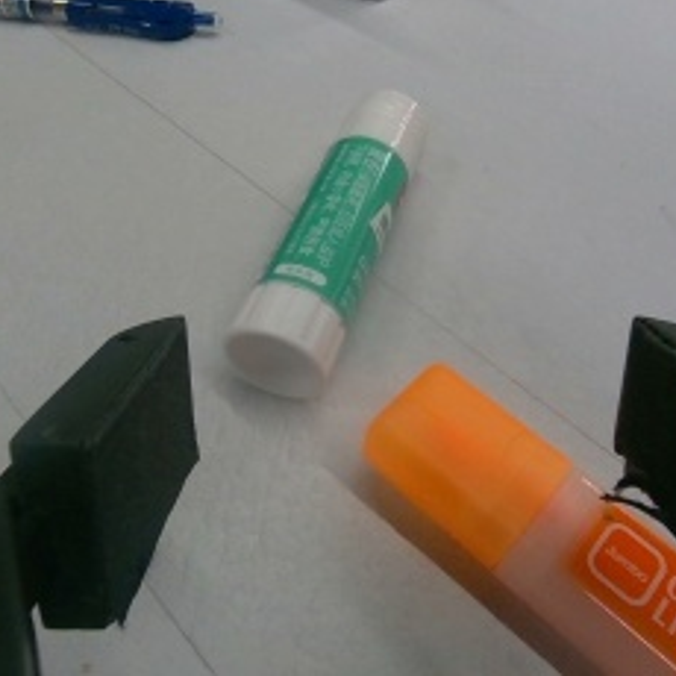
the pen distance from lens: 249mm
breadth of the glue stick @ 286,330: 21mm
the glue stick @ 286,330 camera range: 137mm
